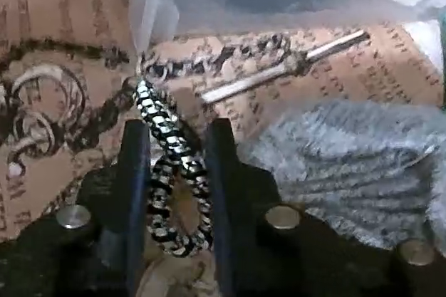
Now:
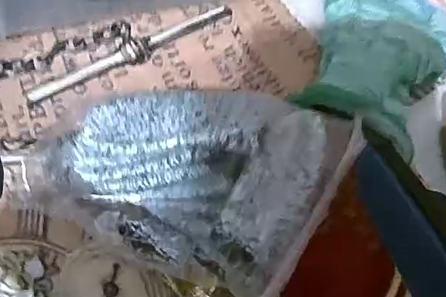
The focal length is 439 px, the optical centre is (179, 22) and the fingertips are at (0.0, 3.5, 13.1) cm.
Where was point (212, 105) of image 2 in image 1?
[406, 115]
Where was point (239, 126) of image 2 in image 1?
[432, 134]
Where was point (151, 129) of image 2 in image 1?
[356, 134]
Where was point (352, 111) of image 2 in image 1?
out of view
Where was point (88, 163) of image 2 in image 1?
[294, 164]
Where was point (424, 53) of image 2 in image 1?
out of view
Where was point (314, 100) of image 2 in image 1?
out of view
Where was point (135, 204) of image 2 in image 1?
[342, 200]
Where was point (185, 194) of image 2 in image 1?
[380, 192]
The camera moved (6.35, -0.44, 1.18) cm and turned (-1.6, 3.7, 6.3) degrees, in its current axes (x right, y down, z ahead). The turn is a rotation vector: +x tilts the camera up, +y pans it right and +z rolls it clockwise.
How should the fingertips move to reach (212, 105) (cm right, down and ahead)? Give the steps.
Same point in image 1: (406, 115)
Lens distortion: too large to triangulate
Depth by eye ≈ 13.1 cm
Right of the camera = (x - centre x) × depth / focal length = (212 - 179) × 13.1 / 439 = 1.0 cm
Down from the camera = (y - centre y) × depth / focal length = (105 - 22) × 13.1 / 439 = 2.5 cm
Offset = (right, down, depth) - fingertips = (1.0, 2.5, 13.1) - (0.0, 3.5, 13.1) = (1.0, -1.0, 0.0) cm
Is that point where the fingertips would close? yes
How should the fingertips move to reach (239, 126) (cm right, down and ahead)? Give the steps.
Same point in image 1: (432, 134)
Lens distortion: too large to triangulate
Depth by eye ≈ 12.5 cm
Right of the camera = (x - centre x) × depth / focal length = (239 - 179) × 12.5 / 439 = 1.7 cm
Down from the camera = (y - centre y) × depth / focal length = (126 - 22) × 12.5 / 439 = 3.0 cm
Offset = (right, down, depth) - fingertips = (1.7, 3.0, 12.5) - (0.0, 3.5, 13.1) = (1.7, -0.5, -0.6) cm
Is that point where the fingertips would close? yes
